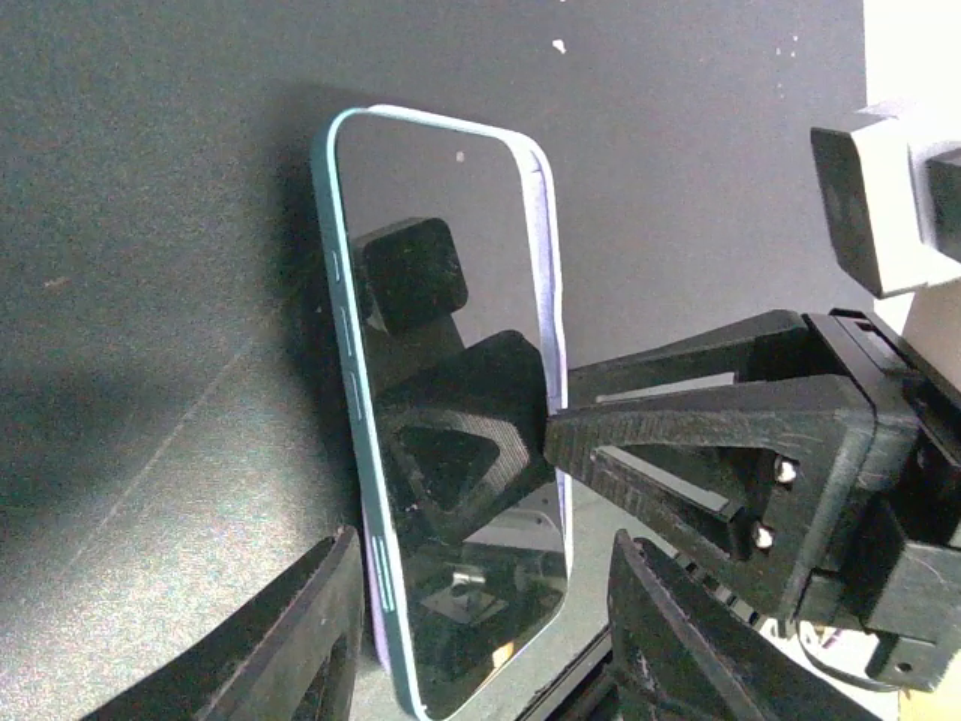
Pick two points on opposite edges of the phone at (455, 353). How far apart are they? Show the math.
Physical size ≈ 15.4 cm
Edge pixels: (423, 112), (499, 672)
Size in the image = √((499 − 423)² + (672 − 112)²) = 565 px
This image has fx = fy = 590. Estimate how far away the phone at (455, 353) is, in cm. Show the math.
Distance from the camera = focal length × physical size ÷ size in the image = 590 × 15.4 ÷ 565 = 16.1 cm
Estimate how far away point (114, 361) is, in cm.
11.2
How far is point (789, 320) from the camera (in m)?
0.182
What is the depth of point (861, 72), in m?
0.528
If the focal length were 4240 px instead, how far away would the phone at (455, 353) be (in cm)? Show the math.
Distance from the camera = focal length × physical size ÷ size in the image = 4240 × 15.4 ÷ 565 = 115.6 cm
